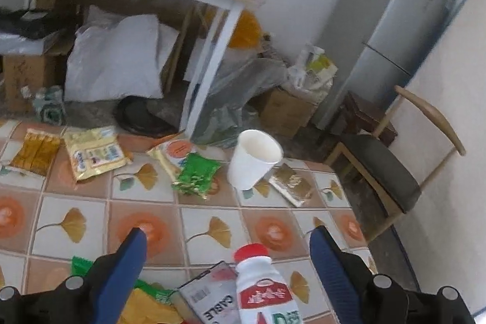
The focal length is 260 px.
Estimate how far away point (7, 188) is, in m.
0.26
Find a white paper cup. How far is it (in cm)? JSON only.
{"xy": [253, 158], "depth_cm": 37.4}
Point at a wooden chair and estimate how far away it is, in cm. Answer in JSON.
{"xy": [388, 171], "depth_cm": 91.1}
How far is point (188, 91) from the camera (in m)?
1.42
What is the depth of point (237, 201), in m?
0.41
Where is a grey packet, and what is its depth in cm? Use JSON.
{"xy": [211, 310], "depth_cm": 23.5}
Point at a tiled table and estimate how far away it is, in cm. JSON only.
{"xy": [30, 217], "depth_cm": 25.2}
